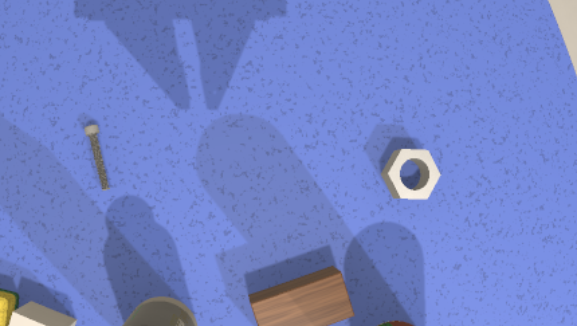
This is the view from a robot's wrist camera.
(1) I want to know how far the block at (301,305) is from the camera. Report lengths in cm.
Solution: About 32.4 cm
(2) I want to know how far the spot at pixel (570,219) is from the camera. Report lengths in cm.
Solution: About 38.0 cm
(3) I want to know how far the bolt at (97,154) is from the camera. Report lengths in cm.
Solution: About 33.5 cm
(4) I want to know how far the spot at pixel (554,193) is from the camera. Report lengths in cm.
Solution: About 37.9 cm
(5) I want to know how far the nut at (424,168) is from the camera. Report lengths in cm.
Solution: About 35.6 cm
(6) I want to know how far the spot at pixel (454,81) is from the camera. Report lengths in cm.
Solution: About 37.3 cm
